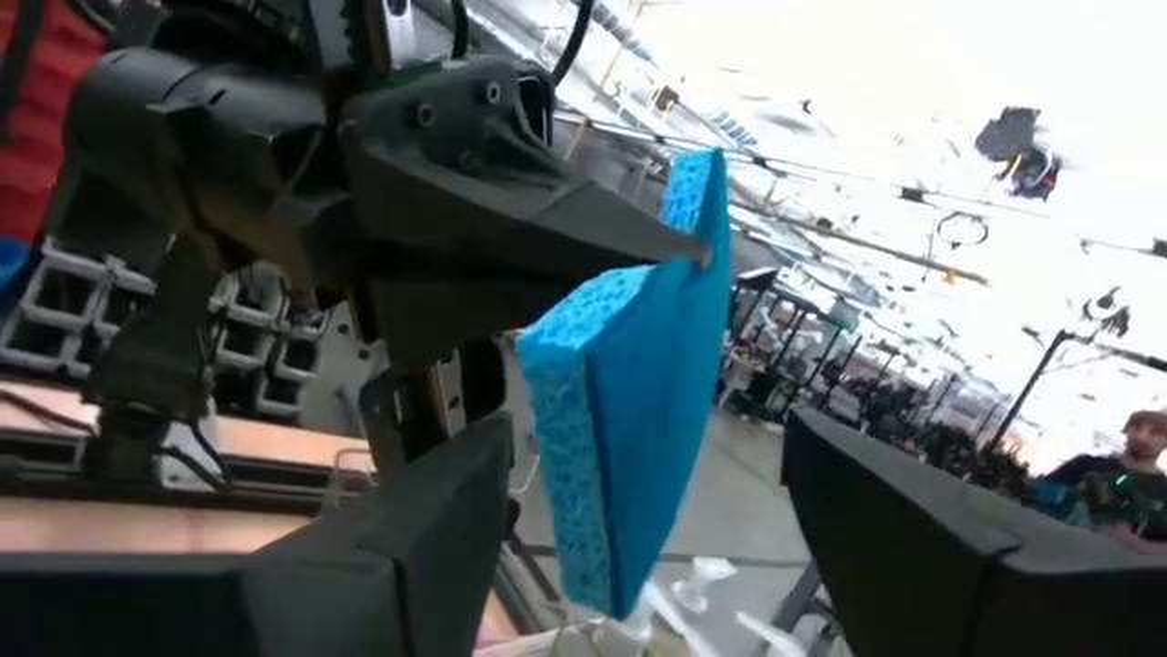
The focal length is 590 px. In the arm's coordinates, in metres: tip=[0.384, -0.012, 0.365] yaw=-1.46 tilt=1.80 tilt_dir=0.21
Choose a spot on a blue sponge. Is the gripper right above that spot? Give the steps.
Blue sponge: at (622, 347)
Spot straight below the gripper: (642, 431)
Error right in the picture ≈ -0.011 m
Error up in the picture ≈ -0.009 m, after correcting for the viewing angle (in raw pixels, the point is above the landing spot)
Picture right, in the arm's axes = (cos(yaw), sin(yaw)) = (cos(-1.46), sin(-1.46)) = (0.111, -0.994)
Picture up, in the arm's axes = (-sin(yaw), cos(yaw)) = (0.994, 0.111)
Move = error right * picture right + error up * picture up = -0.011 * (0.111, -0.994) + (-0.009) * (0.994, 0.111) = (-0.010, 0.010) m
Target = tip + move = (0.384, -0.012) + (-0.010, 0.010) = (0.374, -0.002) m
Length of the move = sqrt((-0.010)^2 + 0.010^2) = 0.014 m
Lined up (within 0.02 m)? 0.014 < 0.02, so yes
